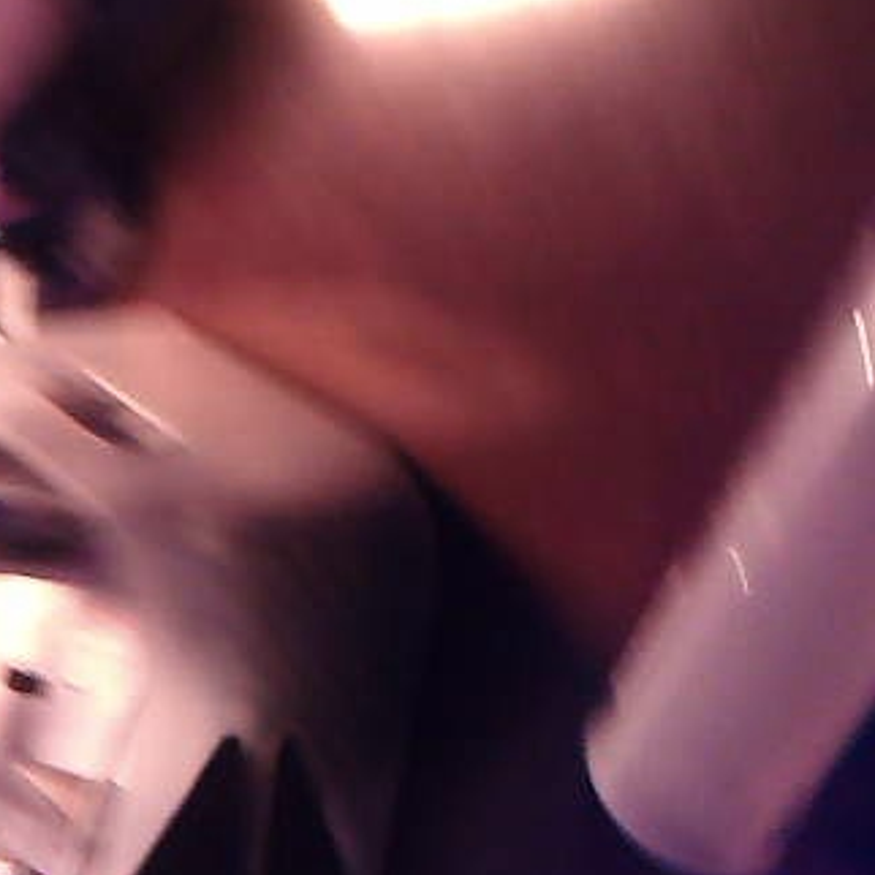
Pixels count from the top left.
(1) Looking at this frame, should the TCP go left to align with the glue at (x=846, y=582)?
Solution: no
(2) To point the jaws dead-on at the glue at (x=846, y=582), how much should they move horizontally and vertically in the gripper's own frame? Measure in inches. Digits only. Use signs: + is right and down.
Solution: (3.1, 2.1)
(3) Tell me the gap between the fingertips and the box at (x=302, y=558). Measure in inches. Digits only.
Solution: 6.8
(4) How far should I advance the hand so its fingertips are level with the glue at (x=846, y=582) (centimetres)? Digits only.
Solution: 7.3
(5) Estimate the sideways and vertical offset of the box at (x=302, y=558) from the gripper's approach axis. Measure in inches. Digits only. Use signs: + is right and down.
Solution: (-0.3, 4.3)
